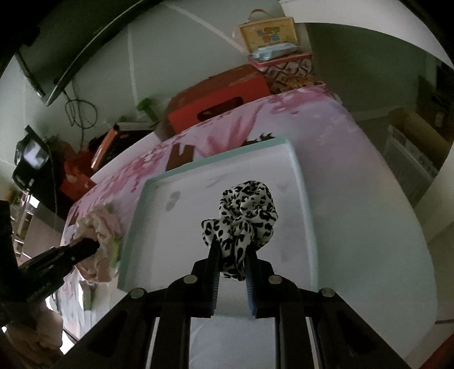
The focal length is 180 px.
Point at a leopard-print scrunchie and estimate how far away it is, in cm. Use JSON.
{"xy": [248, 214], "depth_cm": 13.0}
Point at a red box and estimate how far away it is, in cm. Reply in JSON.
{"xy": [220, 94], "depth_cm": 45.6}
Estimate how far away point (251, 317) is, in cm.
15.9
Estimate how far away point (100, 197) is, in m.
0.49
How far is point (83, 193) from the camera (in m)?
0.65
